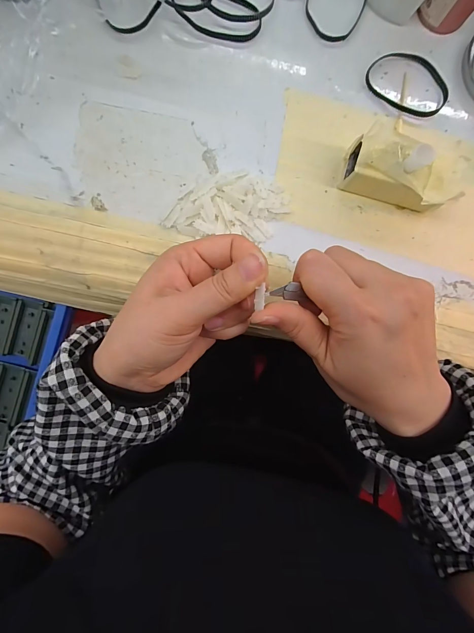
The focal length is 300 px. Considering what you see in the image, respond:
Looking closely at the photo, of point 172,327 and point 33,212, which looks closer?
point 172,327

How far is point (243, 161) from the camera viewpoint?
0.825 feet

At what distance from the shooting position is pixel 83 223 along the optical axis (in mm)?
242

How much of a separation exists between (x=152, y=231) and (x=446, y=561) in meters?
0.358

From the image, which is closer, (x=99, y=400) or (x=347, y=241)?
(x=99, y=400)

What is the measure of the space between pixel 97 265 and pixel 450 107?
12.86 inches

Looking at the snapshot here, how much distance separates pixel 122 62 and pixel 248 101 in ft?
0.348

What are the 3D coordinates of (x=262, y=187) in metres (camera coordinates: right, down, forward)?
(0.020, -0.104, 0.245)

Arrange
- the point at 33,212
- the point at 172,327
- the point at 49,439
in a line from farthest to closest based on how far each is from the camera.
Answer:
the point at 33,212 → the point at 49,439 → the point at 172,327

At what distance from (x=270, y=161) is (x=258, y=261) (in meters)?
0.138

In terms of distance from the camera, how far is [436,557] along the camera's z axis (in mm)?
255

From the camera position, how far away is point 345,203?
0.257 meters

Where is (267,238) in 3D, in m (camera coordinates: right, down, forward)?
(0.025, -0.065, 0.252)

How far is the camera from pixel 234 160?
0.251 meters

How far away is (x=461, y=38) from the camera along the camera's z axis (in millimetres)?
258

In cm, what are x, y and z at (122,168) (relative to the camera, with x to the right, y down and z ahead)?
(-9.4, -12.0, 24.8)

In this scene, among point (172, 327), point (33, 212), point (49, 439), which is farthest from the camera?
point (33, 212)

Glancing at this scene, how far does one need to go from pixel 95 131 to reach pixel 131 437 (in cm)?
23.7

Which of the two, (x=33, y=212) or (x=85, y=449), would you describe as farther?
(x=33, y=212)

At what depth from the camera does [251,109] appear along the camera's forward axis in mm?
252

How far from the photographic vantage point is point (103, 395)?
0.186 m

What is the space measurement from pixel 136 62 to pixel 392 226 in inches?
9.86

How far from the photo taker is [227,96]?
251 millimetres
